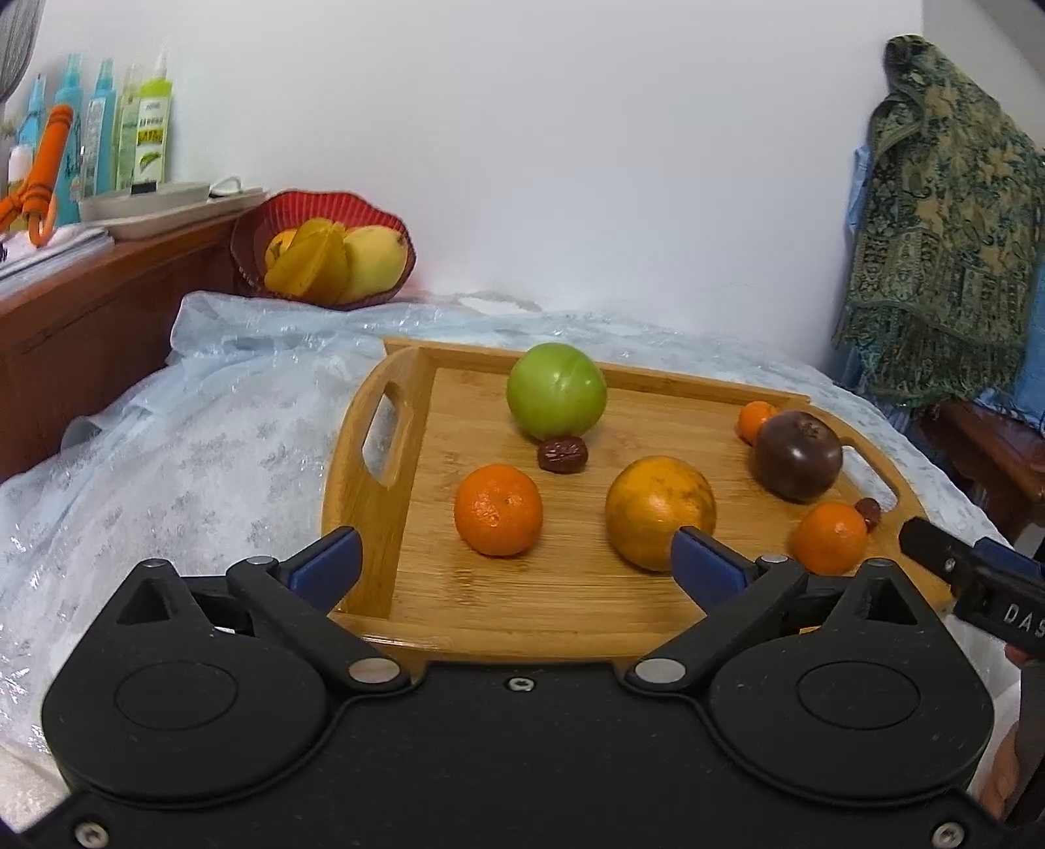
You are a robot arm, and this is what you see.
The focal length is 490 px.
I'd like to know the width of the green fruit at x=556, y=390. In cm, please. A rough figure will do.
6
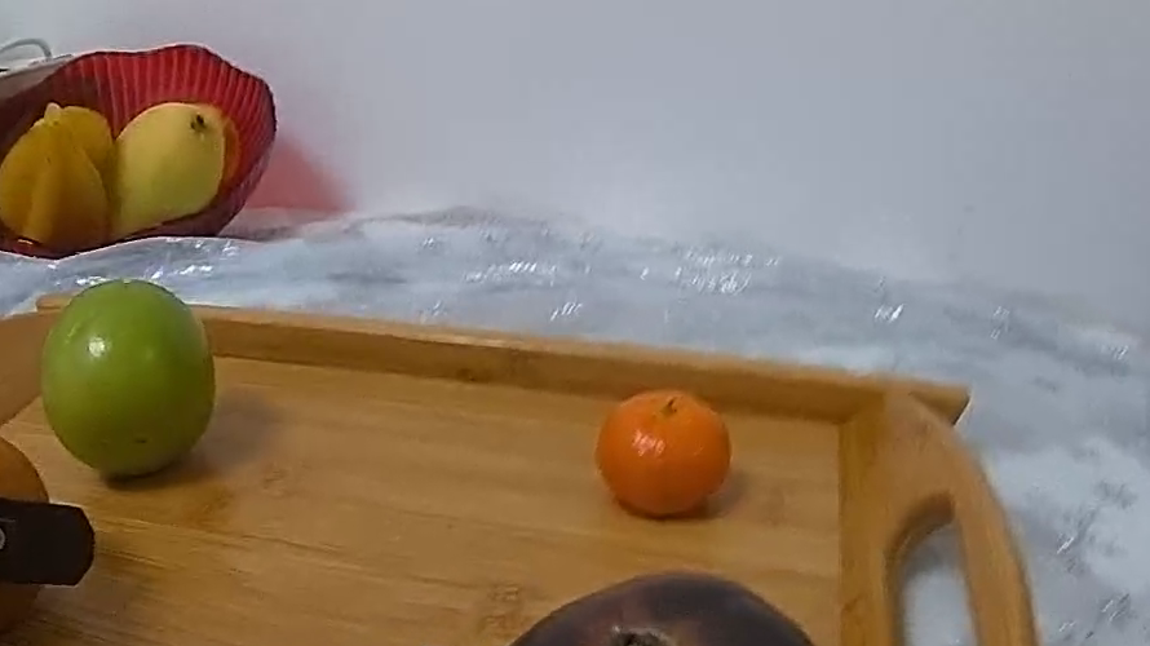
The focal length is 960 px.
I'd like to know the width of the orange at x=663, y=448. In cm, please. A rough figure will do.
4
